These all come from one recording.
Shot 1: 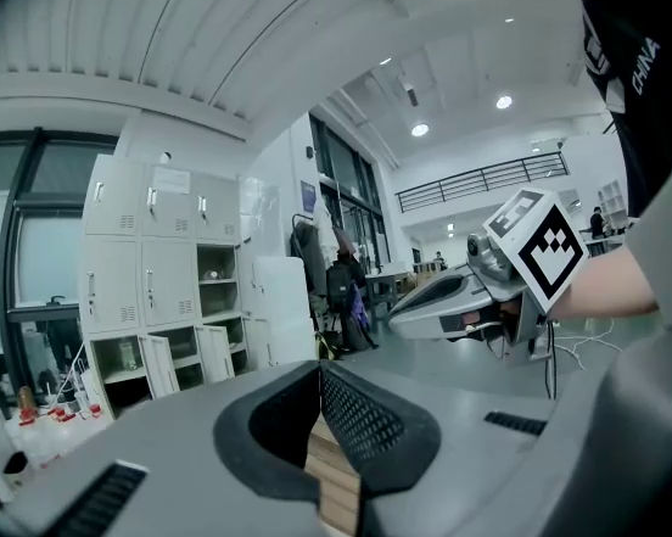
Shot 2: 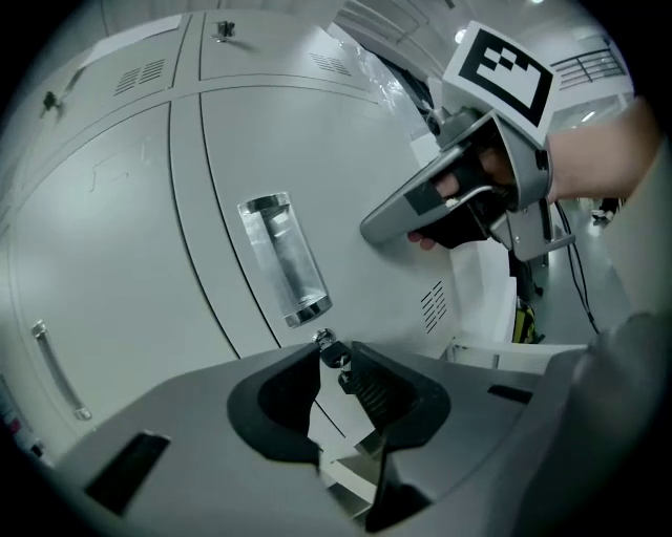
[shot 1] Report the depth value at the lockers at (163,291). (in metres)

0.72 m

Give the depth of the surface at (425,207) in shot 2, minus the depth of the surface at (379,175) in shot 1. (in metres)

-5.81 m

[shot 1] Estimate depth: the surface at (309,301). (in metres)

1.73 m

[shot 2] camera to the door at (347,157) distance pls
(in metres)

0.16 m

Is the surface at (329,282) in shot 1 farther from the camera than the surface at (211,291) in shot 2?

yes

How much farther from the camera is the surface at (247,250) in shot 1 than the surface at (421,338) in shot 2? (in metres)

0.80 m

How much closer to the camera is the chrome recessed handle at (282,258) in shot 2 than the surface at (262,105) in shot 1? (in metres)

1.39 m

